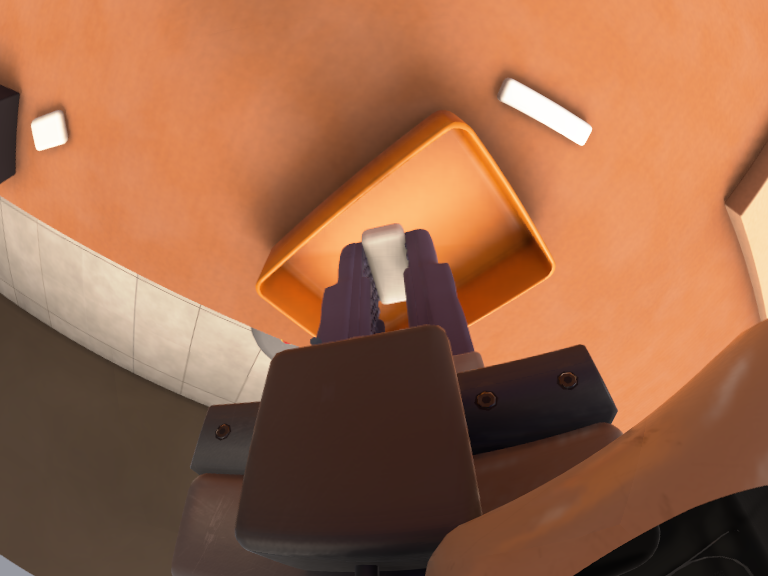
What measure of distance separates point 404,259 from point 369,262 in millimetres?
15

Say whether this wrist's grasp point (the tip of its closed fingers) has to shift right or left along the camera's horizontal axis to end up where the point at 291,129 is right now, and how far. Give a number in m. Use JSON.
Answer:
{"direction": "left", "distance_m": 0.059}

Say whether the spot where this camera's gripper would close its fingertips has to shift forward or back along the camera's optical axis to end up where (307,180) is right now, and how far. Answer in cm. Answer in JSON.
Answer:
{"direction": "forward", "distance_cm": 5.6}

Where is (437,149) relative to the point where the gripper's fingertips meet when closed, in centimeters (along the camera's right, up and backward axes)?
(3.0, 7.3, -4.3)

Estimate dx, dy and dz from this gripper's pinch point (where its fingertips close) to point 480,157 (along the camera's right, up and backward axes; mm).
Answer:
(56, 68, -41)

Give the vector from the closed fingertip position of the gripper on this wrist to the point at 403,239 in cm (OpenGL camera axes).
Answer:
(0.5, 0.8, 1.6)

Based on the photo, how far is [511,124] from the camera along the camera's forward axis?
192 mm

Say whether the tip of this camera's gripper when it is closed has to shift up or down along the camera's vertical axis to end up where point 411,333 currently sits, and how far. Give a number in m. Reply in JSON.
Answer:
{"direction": "down", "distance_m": 0.019}

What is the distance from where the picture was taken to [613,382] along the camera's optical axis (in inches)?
14.55

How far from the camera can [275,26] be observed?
15.3 centimetres

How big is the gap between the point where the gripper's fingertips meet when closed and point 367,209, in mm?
79

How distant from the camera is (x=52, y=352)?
1.223 m

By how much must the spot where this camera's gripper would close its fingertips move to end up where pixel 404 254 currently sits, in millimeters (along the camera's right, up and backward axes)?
(5, 2, 13)

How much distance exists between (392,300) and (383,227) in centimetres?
3.5

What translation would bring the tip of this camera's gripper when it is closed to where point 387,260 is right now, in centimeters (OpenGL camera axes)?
(-0.2, 0.0, 1.1)

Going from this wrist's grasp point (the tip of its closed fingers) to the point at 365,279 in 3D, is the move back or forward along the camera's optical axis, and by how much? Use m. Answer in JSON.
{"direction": "back", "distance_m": 0.030}

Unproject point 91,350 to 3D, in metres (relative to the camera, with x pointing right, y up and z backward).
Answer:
(-1.571, -0.336, -1.394)

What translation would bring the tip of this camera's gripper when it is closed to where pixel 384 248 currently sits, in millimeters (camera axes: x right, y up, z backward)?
(-3, 4, 15)

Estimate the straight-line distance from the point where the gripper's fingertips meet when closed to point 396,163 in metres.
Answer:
0.051

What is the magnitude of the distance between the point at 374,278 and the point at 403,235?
24mm
